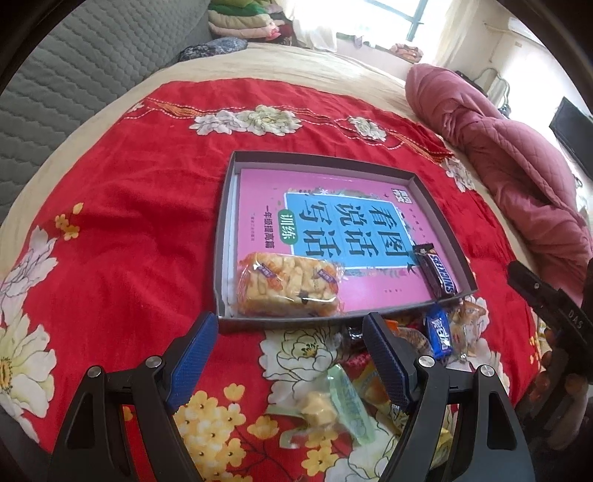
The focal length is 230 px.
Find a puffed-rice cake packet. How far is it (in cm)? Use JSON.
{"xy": [290, 283], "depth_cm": 18.6}
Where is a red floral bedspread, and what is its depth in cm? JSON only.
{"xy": [122, 207], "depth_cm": 21.3}
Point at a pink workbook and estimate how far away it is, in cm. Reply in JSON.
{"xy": [333, 207], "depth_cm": 29.0}
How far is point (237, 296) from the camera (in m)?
0.180
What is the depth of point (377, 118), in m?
0.498
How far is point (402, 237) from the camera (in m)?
0.287
